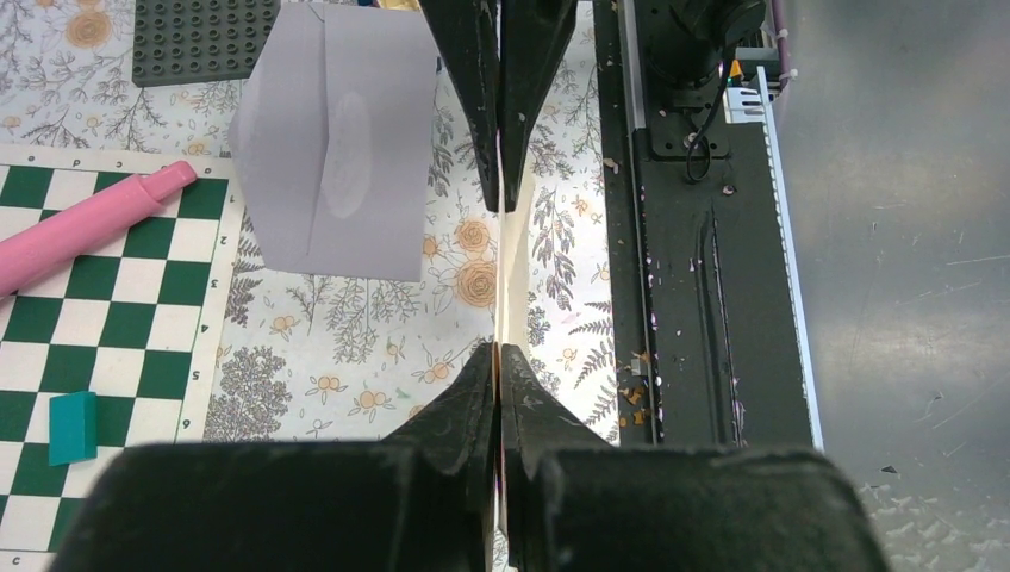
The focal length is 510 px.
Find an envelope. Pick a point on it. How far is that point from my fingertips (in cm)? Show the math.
Where the fingertips would meet: pixel (499, 356), depth: about 14.9 cm
Envelope: pixel (331, 124), depth: about 41.3 cm
Forward = object depth - fingertip depth = 41.3 - 14.9 = 26.4 cm
Right of the fingertips: about -14.0 cm
Down from the fingertips: about -15.4 cm
Straight-line distance = sqrt(forward^2 + right^2 + down^2) = sqrt(26.4^2 + (-14.0)^2 + (-15.4)^2) = 33.6 cm
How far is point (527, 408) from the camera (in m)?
0.10
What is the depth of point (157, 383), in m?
0.39
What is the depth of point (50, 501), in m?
0.37
